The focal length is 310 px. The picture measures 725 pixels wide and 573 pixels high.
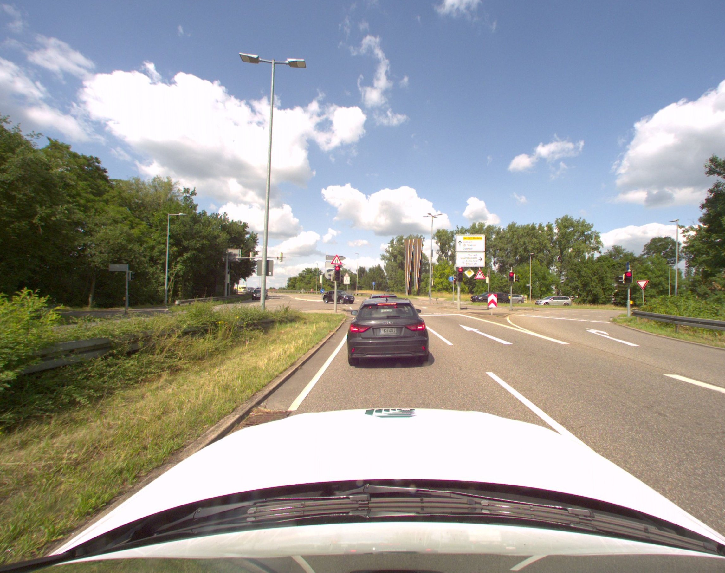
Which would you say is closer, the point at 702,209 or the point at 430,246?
the point at 702,209

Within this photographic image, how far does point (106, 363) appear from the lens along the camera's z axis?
4.46m

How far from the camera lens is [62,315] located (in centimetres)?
390

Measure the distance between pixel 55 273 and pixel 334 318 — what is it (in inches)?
849

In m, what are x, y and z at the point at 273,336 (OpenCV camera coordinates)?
(-2.63, 1.48, 9.43)

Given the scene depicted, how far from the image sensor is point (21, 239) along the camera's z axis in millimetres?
18945

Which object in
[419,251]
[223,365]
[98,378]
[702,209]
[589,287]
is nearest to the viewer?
[98,378]

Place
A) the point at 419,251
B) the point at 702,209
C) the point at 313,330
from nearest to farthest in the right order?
1. the point at 313,330
2. the point at 702,209
3. the point at 419,251

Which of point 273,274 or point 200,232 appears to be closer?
point 273,274

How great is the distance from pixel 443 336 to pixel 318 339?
4.09 metres

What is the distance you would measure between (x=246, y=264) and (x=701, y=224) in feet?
182

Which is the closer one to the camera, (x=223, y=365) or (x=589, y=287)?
(x=223, y=365)

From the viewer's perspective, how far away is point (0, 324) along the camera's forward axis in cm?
346

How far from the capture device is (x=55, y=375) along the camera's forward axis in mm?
3898

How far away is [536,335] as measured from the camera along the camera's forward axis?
10172 mm

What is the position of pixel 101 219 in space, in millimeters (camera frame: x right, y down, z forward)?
(-19758, -5045, 25223)

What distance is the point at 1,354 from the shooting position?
3246mm

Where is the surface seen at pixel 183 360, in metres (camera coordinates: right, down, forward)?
(-3.25, 1.34, 5.88)

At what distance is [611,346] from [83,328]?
456 inches

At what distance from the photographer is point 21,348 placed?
3.44 meters

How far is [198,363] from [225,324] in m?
2.02

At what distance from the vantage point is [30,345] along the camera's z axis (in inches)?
132

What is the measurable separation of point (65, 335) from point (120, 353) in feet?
3.57
